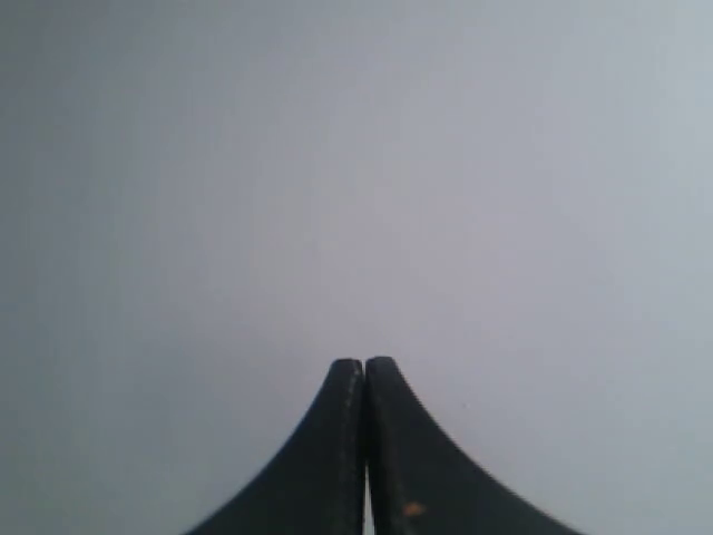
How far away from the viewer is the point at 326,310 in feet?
2.39

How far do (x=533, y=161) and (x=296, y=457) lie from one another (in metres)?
0.64

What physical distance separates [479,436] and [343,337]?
207mm

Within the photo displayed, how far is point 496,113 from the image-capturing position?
2.205ft

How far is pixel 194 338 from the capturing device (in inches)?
30.63

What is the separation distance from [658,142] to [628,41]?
0.12 m

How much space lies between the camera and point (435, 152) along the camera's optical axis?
0.69m

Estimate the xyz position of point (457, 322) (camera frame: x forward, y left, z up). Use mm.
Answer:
(685, -128, -95)

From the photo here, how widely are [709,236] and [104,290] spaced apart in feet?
2.59

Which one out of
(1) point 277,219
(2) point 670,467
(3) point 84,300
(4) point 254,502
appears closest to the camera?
(4) point 254,502

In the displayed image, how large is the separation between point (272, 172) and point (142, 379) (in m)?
0.35

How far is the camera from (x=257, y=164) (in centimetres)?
75.5

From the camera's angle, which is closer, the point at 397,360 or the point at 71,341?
the point at 397,360

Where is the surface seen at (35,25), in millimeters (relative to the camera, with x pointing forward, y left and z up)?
(831, 479, 332)

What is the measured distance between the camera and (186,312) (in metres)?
0.78

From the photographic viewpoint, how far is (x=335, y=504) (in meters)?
0.07

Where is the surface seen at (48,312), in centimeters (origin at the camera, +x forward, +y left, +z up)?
(83.7, 46.2, -10.0)

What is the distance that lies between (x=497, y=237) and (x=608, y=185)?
137 millimetres

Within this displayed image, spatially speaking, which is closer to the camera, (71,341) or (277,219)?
(277,219)

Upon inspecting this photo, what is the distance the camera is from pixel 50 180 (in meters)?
0.83

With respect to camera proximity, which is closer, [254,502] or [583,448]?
[254,502]

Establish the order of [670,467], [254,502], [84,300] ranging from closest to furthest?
[254,502]
[670,467]
[84,300]

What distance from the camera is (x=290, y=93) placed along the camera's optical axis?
2.427 ft
